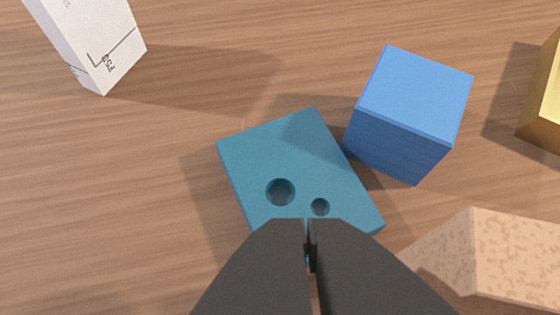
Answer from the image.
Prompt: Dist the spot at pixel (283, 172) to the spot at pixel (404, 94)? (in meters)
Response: 0.071 m.

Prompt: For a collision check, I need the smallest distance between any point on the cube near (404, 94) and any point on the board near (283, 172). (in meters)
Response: 0.004 m.

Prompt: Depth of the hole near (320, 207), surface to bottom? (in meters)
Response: 0.006 m.

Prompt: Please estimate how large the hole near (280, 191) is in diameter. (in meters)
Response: 0.015 m.

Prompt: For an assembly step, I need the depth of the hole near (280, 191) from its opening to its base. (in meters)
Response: 0.010 m.

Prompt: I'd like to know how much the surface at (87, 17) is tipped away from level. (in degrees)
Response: 90°.

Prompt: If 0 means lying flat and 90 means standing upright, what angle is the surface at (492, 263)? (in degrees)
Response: 0°.

